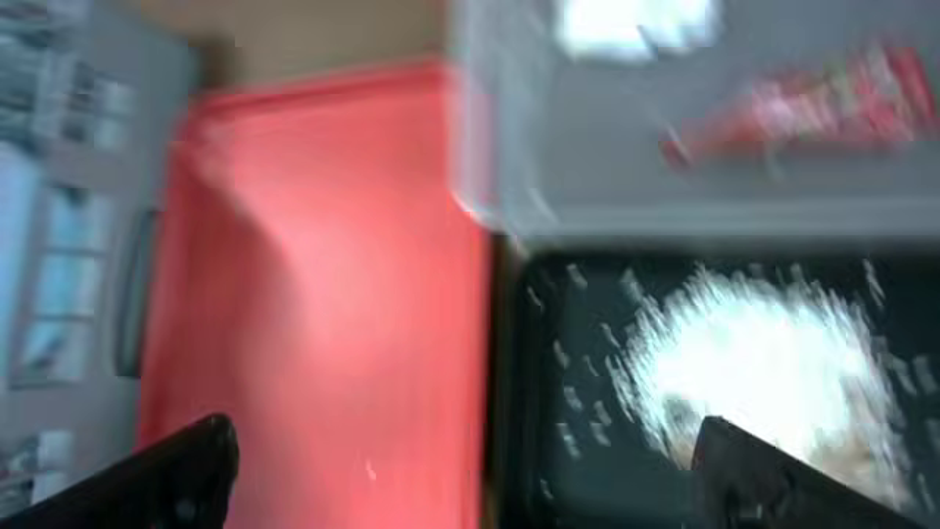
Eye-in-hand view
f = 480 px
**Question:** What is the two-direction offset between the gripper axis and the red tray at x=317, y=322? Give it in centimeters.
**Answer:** Left by 11.5 centimetres; down by 12.2 centimetres

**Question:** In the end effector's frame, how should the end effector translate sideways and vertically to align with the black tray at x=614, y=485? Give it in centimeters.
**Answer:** Right by 9.0 centimetres; down by 17.1 centimetres

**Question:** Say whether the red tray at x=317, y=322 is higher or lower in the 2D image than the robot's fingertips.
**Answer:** Higher

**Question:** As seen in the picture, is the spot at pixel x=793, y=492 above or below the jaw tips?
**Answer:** Below

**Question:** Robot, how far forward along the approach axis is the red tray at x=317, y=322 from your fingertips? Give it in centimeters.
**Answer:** 24.1 centimetres

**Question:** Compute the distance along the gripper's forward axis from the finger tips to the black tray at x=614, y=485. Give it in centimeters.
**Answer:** 13.4 centimetres

